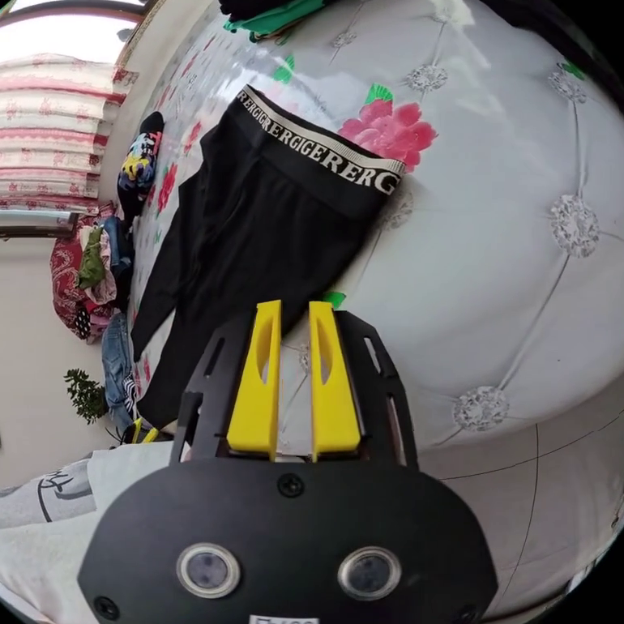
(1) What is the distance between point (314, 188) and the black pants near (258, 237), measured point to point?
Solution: Approximately 8.9 centimetres
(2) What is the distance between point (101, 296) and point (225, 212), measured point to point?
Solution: Approximately 96.8 centimetres
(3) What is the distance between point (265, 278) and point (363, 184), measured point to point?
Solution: Approximately 13.8 centimetres
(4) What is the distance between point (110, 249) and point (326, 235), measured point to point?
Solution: Approximately 103.0 centimetres
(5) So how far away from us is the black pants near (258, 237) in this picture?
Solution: Approximately 24.6 centimetres
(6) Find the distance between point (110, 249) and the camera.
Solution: Approximately 71.0 centimetres
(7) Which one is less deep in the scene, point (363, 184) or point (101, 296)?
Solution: Point (363, 184)
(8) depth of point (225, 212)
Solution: Approximately 29.2 centimetres
